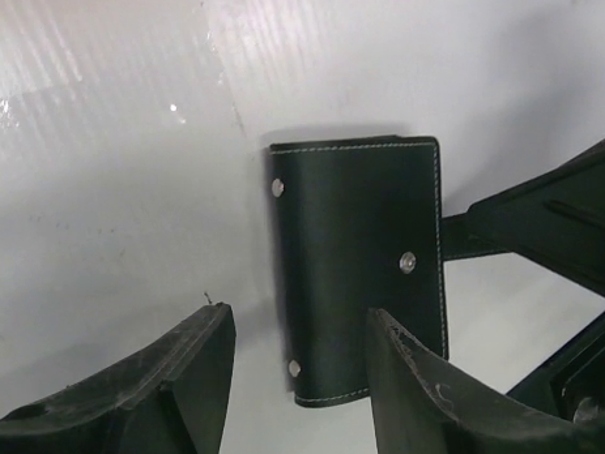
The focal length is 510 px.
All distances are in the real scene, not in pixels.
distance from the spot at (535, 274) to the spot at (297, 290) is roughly 6.9 inches
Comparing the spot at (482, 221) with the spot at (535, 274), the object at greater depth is the spot at (535, 274).
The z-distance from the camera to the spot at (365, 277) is 8.0 inches.
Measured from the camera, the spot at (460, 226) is 9.0 inches away.
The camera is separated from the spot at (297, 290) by 7.7 inches.
